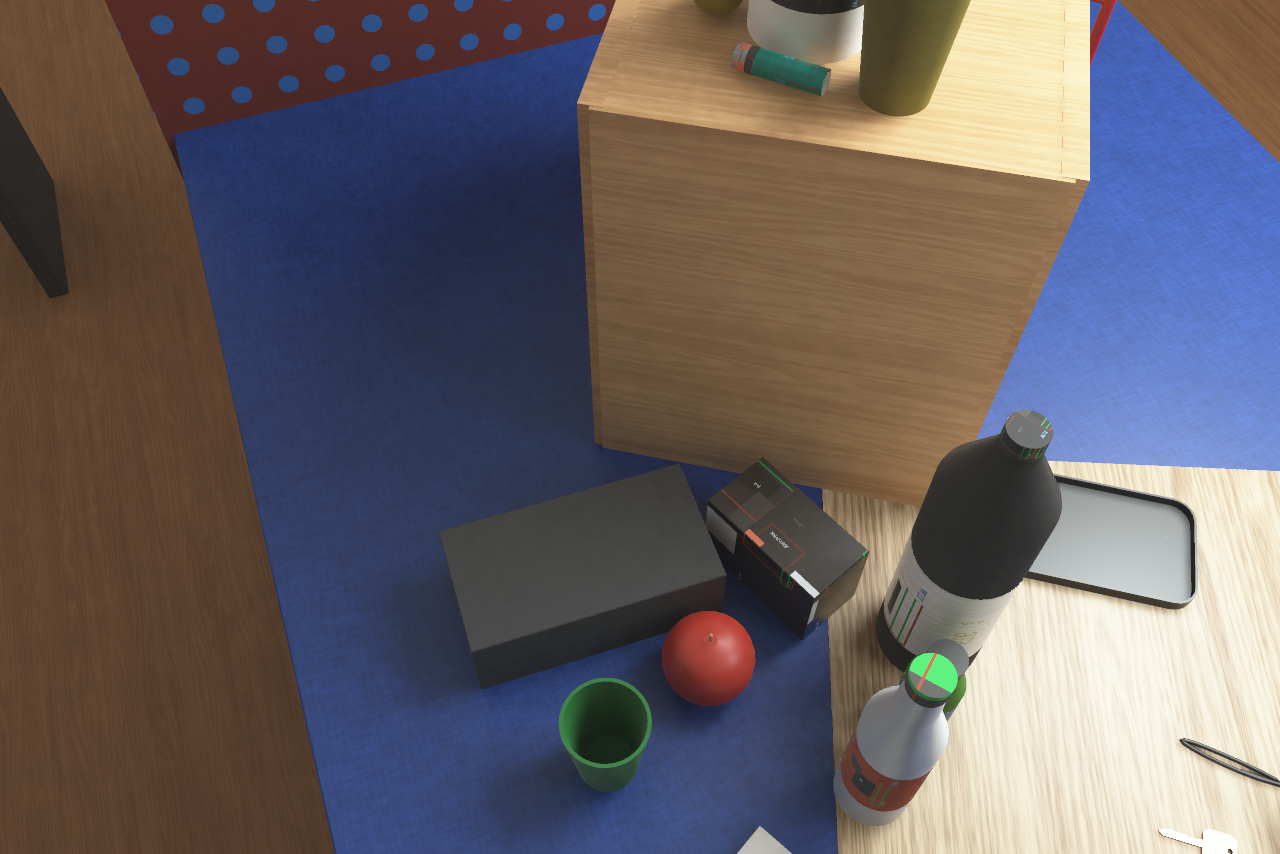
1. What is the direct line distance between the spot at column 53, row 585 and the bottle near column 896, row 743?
157.0 centimeters.
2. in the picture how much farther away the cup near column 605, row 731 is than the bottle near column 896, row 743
15.8 centimeters.
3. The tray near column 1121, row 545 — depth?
103.4 centimeters.
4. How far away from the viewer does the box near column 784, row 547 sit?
94.3 centimeters.
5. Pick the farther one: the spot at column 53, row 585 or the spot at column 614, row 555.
The spot at column 53, row 585.
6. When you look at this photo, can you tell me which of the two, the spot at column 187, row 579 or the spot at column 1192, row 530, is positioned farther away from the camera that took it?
The spot at column 187, row 579.
